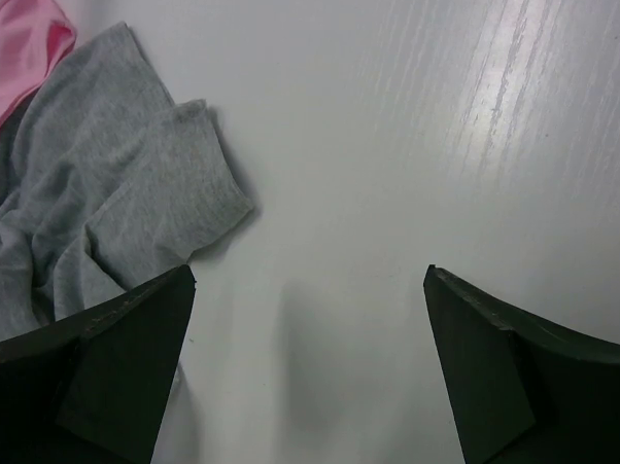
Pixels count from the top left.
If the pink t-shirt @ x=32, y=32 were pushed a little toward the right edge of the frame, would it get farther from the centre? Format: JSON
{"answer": "no"}

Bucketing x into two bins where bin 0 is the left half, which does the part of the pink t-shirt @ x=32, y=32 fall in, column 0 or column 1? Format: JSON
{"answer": "column 0"}

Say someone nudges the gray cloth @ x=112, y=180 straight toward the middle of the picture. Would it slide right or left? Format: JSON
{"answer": "right"}

